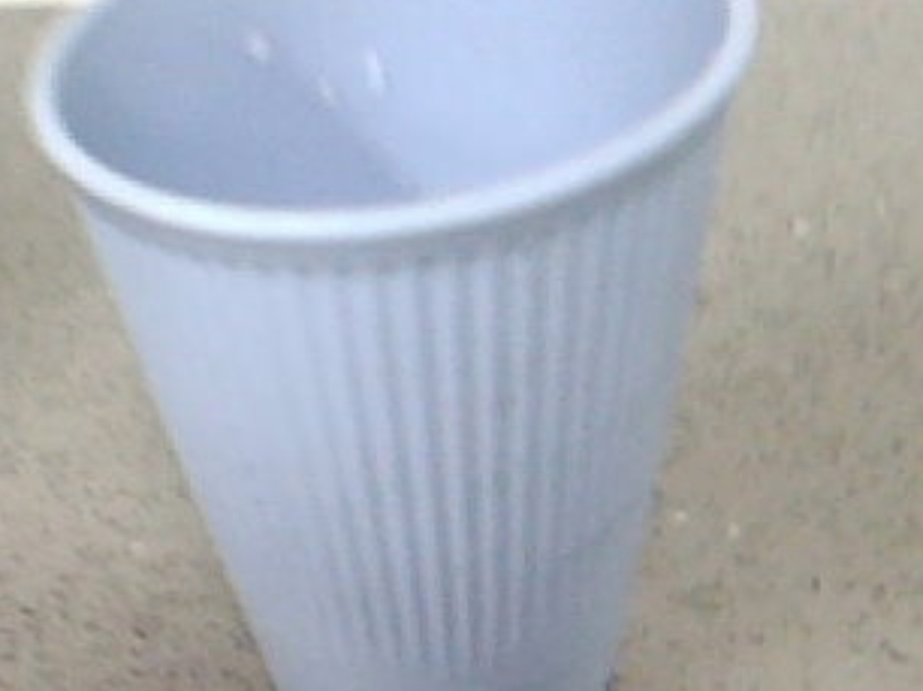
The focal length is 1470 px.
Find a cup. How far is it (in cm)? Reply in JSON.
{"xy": [405, 327], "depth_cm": 14.6}
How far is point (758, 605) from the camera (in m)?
0.24
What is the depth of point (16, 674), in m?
0.25
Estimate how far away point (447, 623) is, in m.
0.19
